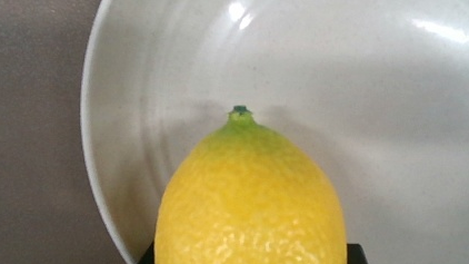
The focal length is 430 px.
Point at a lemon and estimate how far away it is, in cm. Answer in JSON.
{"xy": [251, 240], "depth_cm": 11.7}
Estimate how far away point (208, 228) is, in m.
0.120
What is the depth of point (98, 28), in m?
0.133
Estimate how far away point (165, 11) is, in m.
0.146
